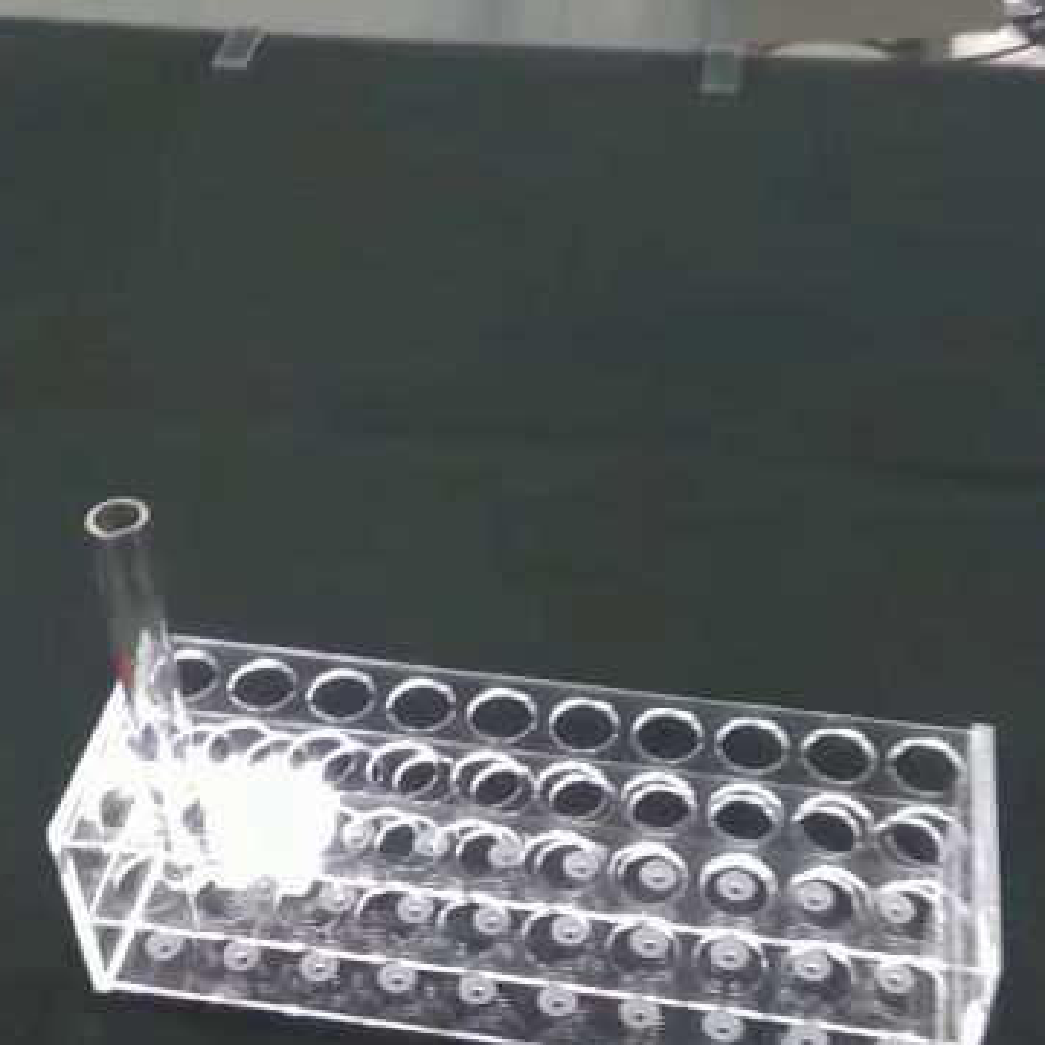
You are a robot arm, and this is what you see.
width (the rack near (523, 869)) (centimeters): 10.4
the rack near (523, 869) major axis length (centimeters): 24.8
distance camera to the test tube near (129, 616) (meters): 0.468
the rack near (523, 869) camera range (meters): 0.515
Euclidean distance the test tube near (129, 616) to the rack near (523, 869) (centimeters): 13.8
